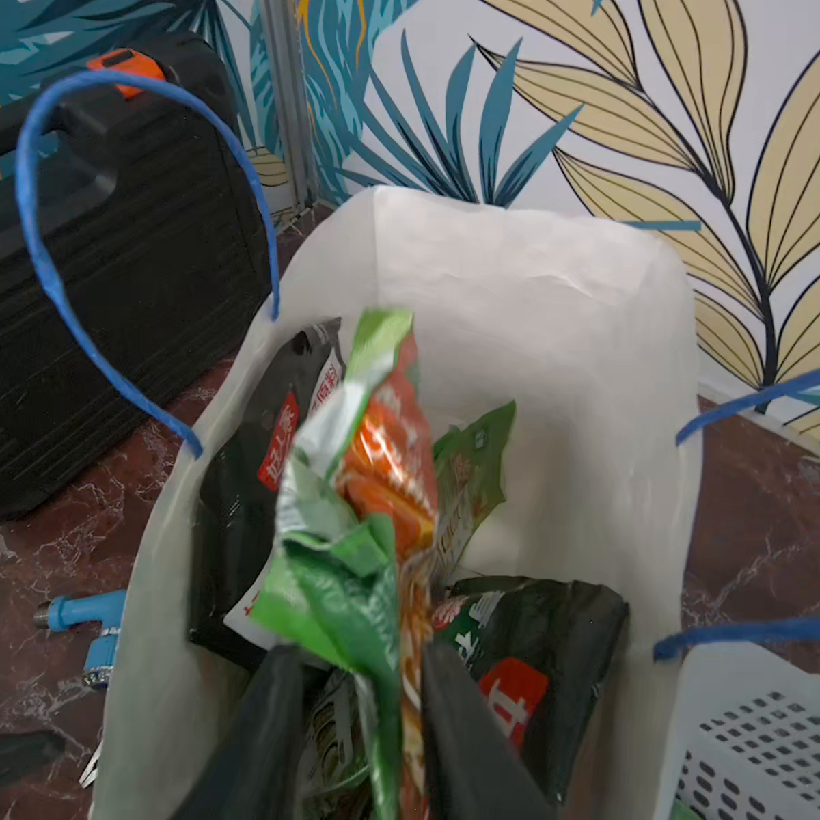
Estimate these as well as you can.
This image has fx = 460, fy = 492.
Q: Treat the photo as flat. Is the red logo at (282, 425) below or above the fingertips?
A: above
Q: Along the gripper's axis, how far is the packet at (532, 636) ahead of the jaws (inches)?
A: 2.5 in
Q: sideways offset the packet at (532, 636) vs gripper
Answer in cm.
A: right by 6.8 cm
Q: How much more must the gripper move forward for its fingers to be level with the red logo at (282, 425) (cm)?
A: 14.0 cm
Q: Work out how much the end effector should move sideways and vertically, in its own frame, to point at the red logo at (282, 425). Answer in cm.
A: left by 4.1 cm, down by 2.5 cm
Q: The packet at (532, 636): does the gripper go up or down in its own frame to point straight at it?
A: down
